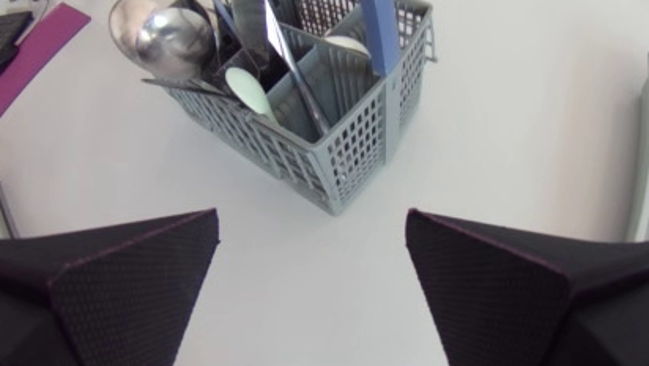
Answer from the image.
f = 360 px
Question: What depth does the camera see the spot at pixel [166, 291] at?
Answer: 7.5cm

Question: i need the depth for the spot at pixel [240, 363]
Answer: 25.5cm

Question: Say the depth of the spot at pixel [65, 24].
Answer: 55.5cm

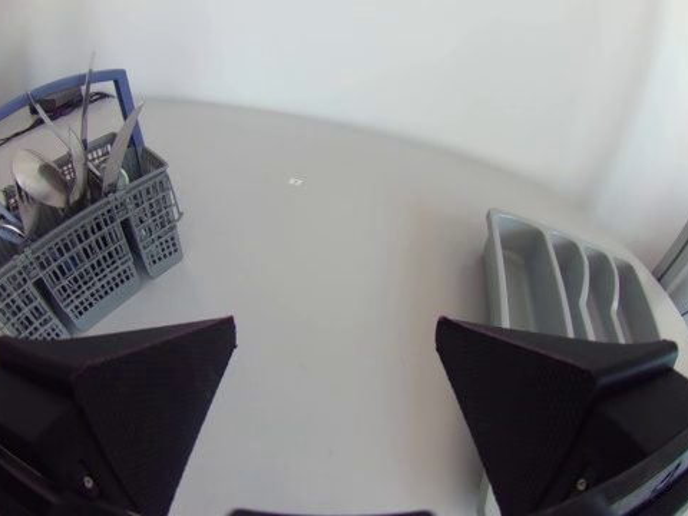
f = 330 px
Question: What depth does the camera see the spot at pixel [278, 234] at?
Answer: 38.9cm

Question: i need the depth for the spot at pixel [257, 257]
Answer: 35.7cm

Question: Say the depth of the spot at pixel [251, 472].
Answer: 19.8cm

